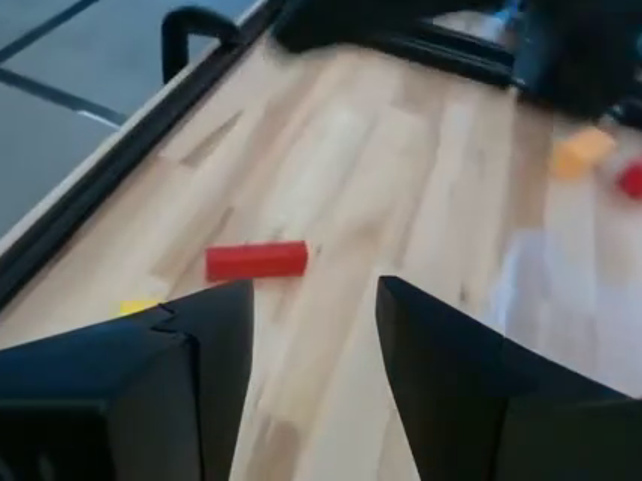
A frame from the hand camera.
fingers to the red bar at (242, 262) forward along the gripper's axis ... 22.9 cm
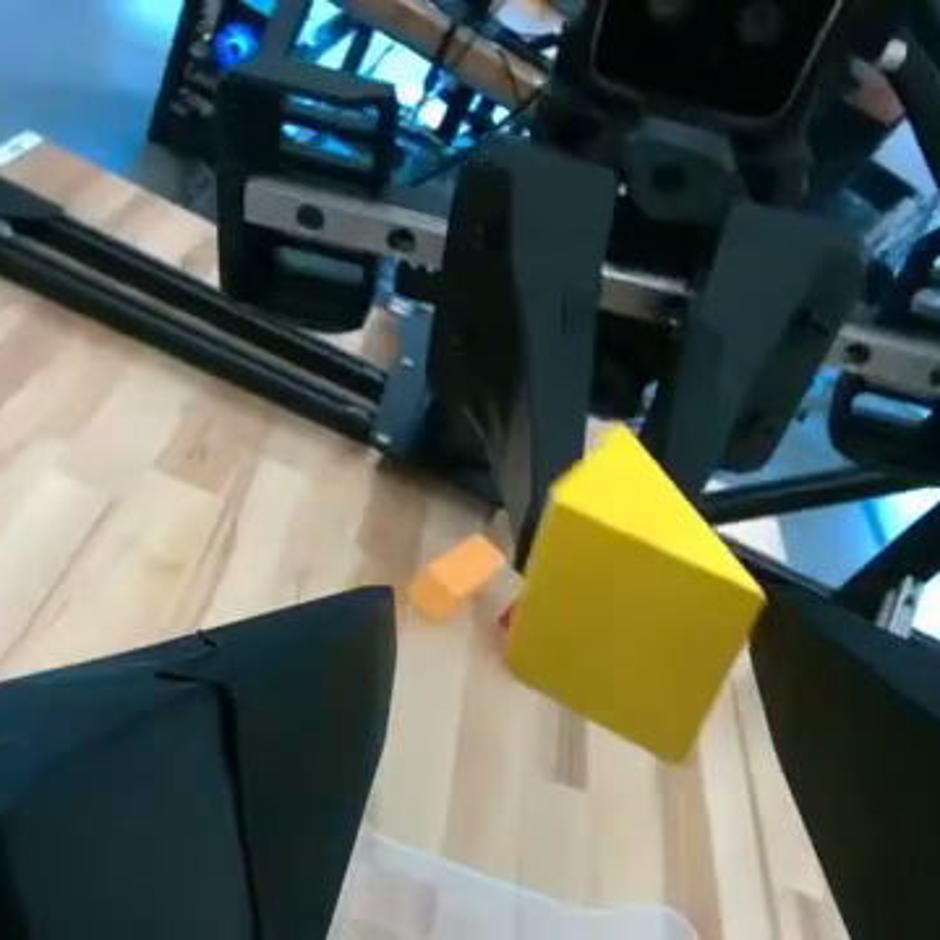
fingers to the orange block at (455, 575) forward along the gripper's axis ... 38.2 cm
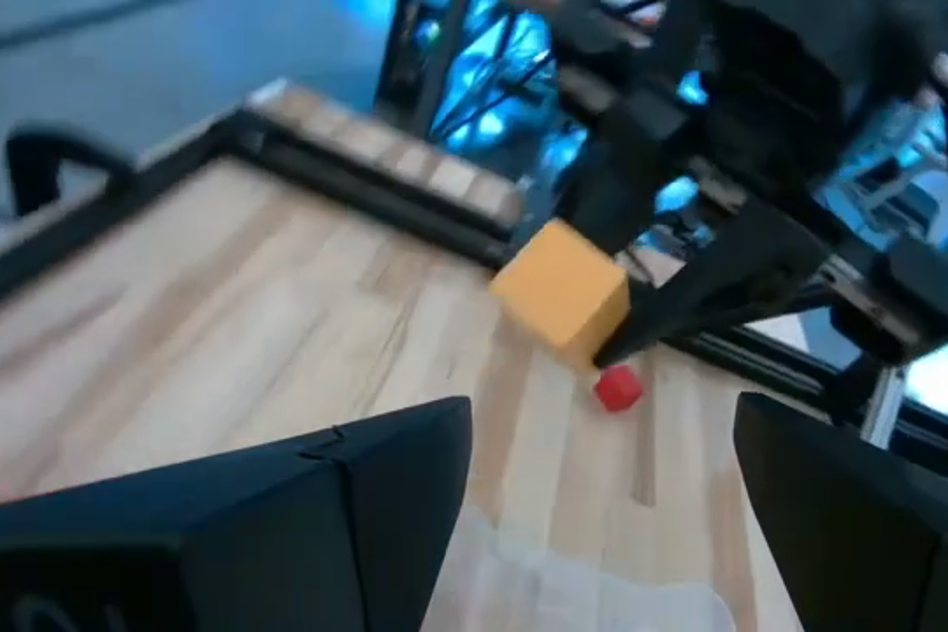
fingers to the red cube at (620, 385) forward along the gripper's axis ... 37.0 cm
